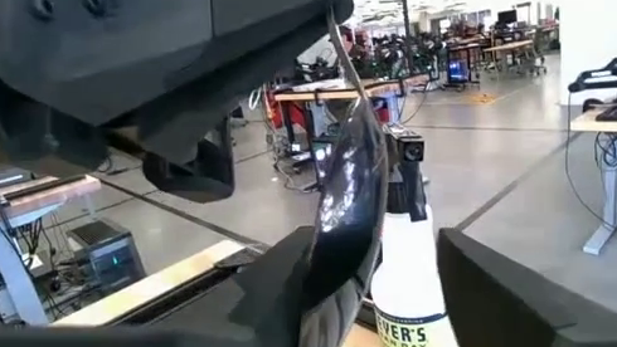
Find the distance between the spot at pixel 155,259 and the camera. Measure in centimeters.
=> around 319.8 cm
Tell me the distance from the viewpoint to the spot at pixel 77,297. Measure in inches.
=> around 104.1 in
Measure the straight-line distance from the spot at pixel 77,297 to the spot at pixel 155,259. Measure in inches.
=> around 24.8 in
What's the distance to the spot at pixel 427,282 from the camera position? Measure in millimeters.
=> around 296 mm
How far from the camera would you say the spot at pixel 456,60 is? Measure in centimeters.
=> around 559.6 cm
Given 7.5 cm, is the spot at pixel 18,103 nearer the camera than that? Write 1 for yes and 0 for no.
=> 0
